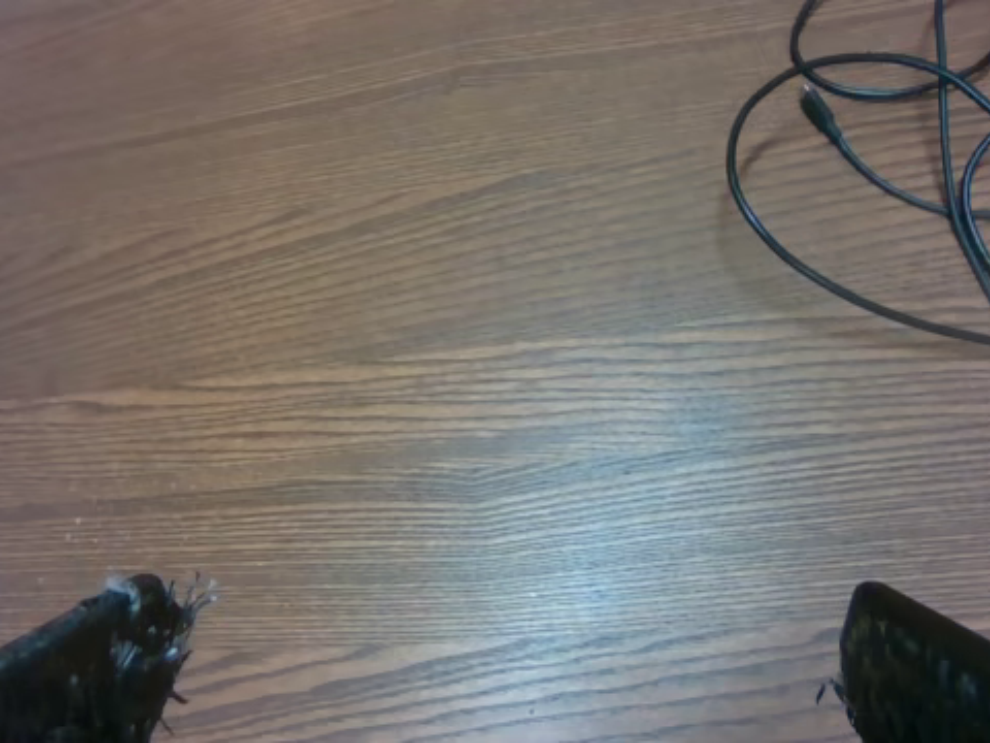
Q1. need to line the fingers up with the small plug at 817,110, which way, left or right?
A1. Right

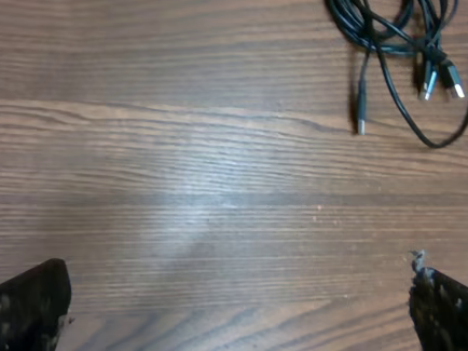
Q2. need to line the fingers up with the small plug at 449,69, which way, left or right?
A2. Right

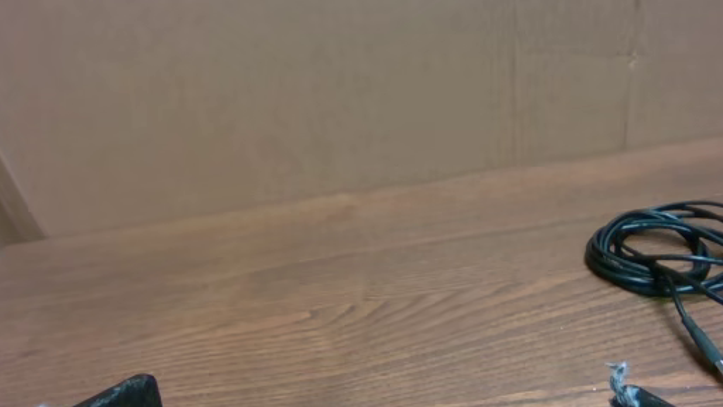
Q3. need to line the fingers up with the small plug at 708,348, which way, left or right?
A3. Right

